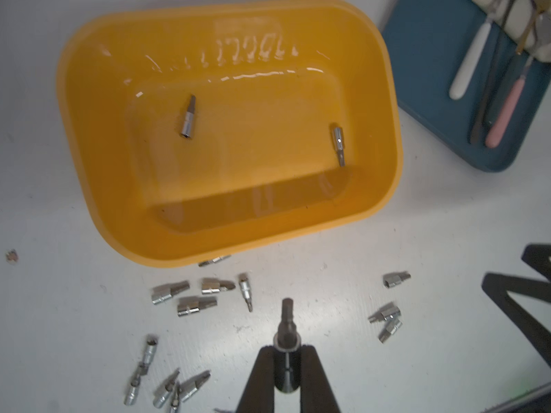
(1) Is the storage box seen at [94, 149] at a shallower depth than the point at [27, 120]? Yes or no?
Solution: yes
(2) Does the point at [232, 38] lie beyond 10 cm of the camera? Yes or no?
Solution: yes
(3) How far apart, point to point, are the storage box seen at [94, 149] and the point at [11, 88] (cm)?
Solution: 10.9 cm
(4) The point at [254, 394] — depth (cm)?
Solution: 6.4 cm
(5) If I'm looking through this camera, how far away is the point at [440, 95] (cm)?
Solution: 30.1 cm
